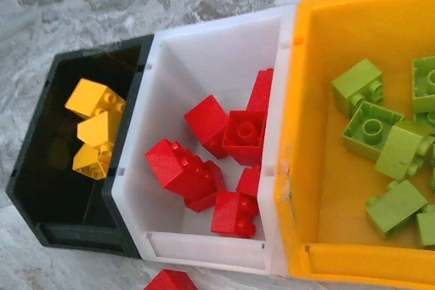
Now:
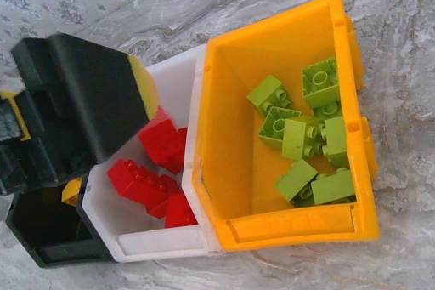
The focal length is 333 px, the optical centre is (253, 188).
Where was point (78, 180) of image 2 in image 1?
[95, 147]
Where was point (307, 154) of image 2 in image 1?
[411, 174]
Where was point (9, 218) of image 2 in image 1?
[11, 187]
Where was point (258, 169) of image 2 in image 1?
[331, 174]
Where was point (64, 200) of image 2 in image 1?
[75, 168]
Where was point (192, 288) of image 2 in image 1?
out of view
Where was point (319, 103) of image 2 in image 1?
[428, 108]
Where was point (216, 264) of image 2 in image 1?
[266, 280]
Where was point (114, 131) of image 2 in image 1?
moved
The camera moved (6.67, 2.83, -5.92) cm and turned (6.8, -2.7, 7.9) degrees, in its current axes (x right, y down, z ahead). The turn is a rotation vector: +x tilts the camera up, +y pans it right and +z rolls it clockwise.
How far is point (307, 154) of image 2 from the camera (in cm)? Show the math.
Same point in image 1: (411, 174)
Lens distortion: small
Corrected for the turn = (411, 174) rotated by (-6.8, 2.7, -7.9) degrees = (430, 190)
Parallax in x = 430 − 307 = 123 px
Pixels from centre = 430 − 253 = 177 px
Depth = (focal length × move right − pixels from centre × move ahead) ÷ parallax = (333 × 6.67 − 177 × (-5.92)) ÷ 123 = (2221.11 − (-1047.84)) ÷ 123 = 3268.95 ÷ 123 = 26.6 cm
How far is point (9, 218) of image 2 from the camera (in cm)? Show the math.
Same point in image 1: (11, 187)
Lens distortion: small
Corrected for the turn = (11, 187) rotated by (-6.8, 2.7, -7.9) degrees = (36, 258)
Parallax in y = 258 − 218 = 40 px
Pixels from centre = 258 − 188 = 70 px
Depth = (focal length × move down − pixels from centre × move ahead) ÷ parallax = (333 × 2.83 − 70 × (-5.92)) ÷ 40 = (942.39 − (-414.4)) ÷ 40 = 1356.79 ÷ 40 = 33.9 cm
